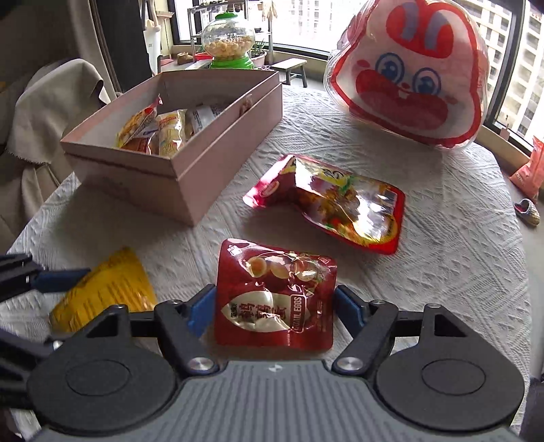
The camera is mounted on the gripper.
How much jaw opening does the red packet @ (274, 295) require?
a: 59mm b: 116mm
a
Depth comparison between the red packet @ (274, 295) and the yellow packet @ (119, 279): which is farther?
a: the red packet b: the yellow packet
b
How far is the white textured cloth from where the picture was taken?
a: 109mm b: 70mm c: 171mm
c
